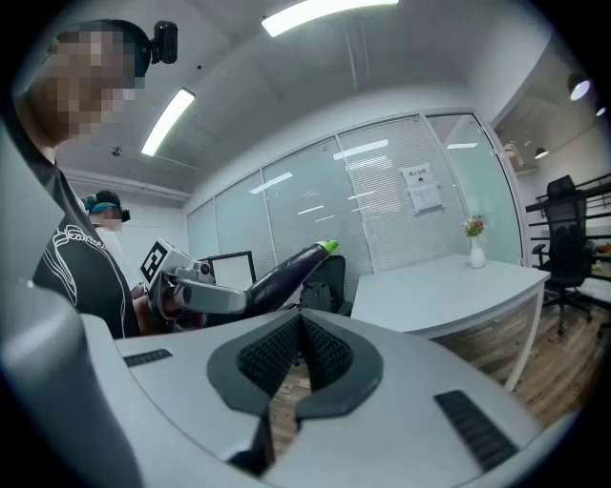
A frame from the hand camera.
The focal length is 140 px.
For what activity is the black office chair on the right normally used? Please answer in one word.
Sitting

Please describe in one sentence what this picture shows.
A fisheye view from a gripper shows an office-like room in which a person holds a gripper device grasping a dark purple eggplant, with another person, a white table, chairs and a glass partition in the background.

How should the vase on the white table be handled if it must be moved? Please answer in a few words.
Grip gently and keep it upright.

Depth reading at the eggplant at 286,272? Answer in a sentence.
I'd estimate 0.17 metres.

